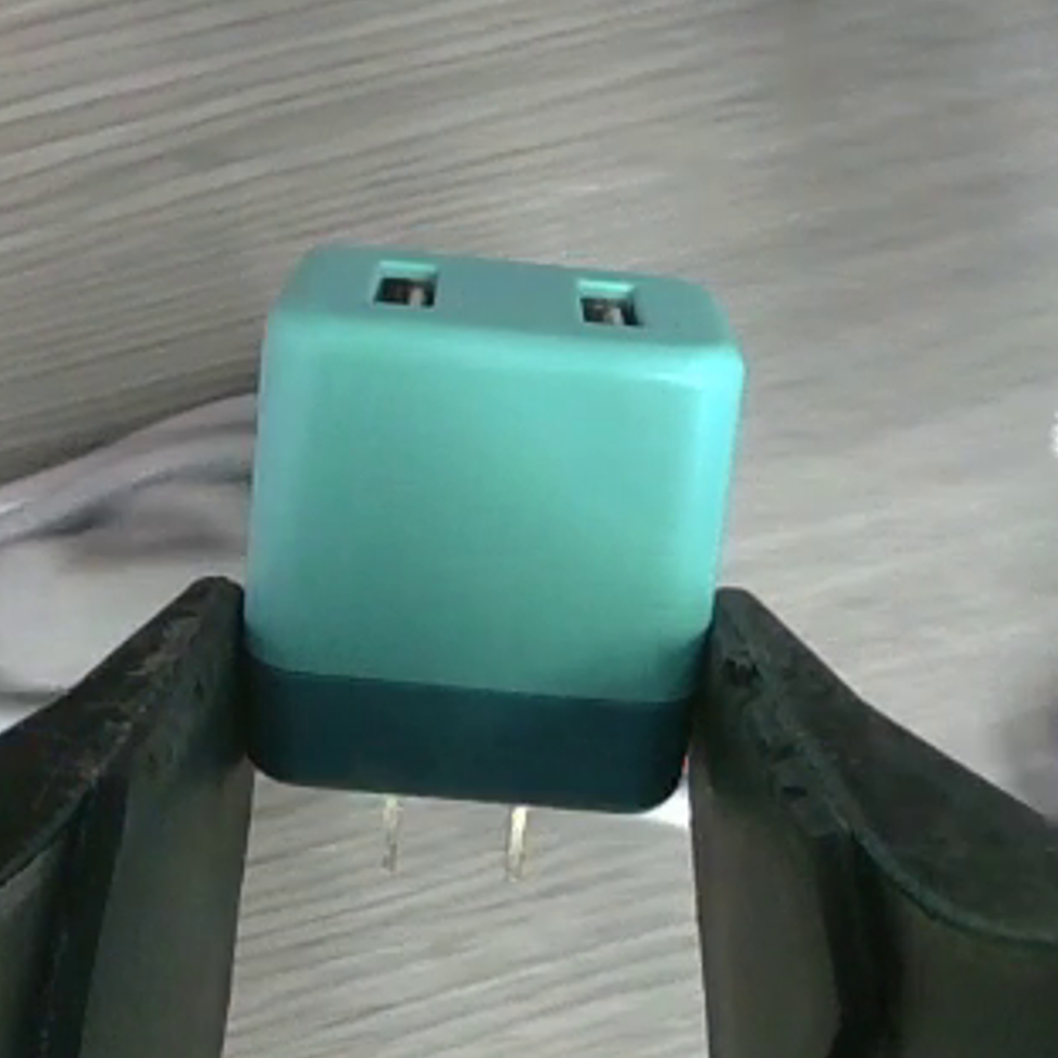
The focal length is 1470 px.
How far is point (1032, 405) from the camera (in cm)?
24.8
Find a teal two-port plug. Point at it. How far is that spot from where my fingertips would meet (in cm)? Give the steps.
Where the fingertips would meet: pixel (459, 633), depth ≈ 14.9 cm
Teal two-port plug: pixel (500, 398), depth ≈ 11.8 cm
Ahead = object depth - fingertip depth = 11.8 - 14.9 = -3.1 cm
Right of the fingertips ≈ 0.4 cm
Down from the fingertips ≈ -2.3 cm
Distance = sqrt(ahead^2 + right^2 + down^2) = sqrt((-3.1)^2 + 0.4^2 + (-2.3)^2) = 3.9 cm
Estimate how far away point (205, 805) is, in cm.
12.2
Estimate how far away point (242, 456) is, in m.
0.222
